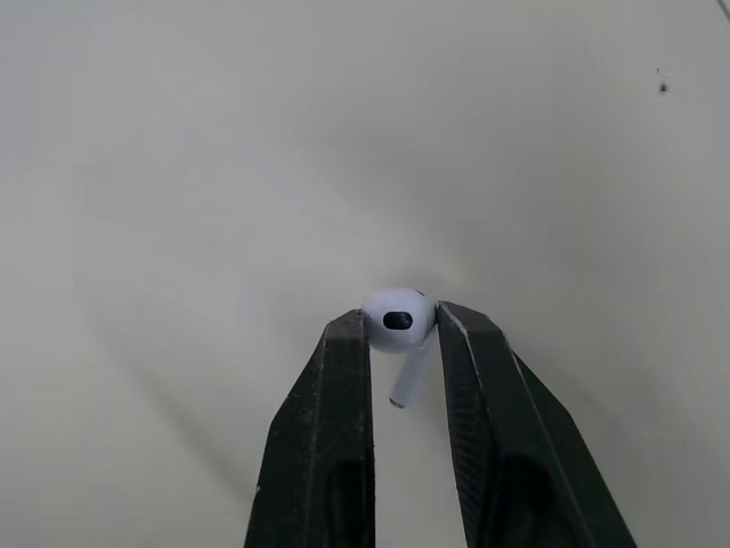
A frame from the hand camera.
> Range to the earbud at pixel (398, 321)?
(A) 18.2in
(B) 1.7in
(C) 8.3in
(D) 3.8in
D
> Does the spot at (363, 312) lie farther from the camera than the spot at (305, 392)?
(A) Yes
(B) No
A
> From this vantage point, how far off is the spot at (457, 322)?
(A) 3.3in
(B) 1.6in
(C) 6.6in
A
> Please tell me the depth of the spot at (456, 267) as seen from the camera.
(A) 4.5in
(B) 9.2in
(C) 2.2in
(D) 1.1in
A
> Can you tell how far the spot at (267, 469) is from the camera?
(A) 1.3in
(B) 2.4in
B
> How far is the spot at (485, 424) from where the picture was taken?
(A) 2.6in
(B) 3.8in
A
> Depth of the spot at (446, 380) from the viewer?
(A) 3.6in
(B) 24.9in
(C) 6.8in
(D) 13.0in
A
